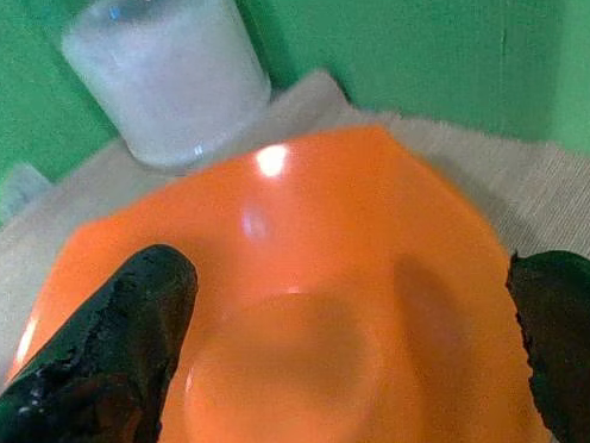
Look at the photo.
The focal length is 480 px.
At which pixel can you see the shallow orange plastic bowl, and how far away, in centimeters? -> (295, 354), 21 cm
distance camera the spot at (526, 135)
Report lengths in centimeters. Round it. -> 23 cm
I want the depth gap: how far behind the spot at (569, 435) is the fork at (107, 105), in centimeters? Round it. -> Fork not visible
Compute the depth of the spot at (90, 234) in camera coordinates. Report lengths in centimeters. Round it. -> 22 cm
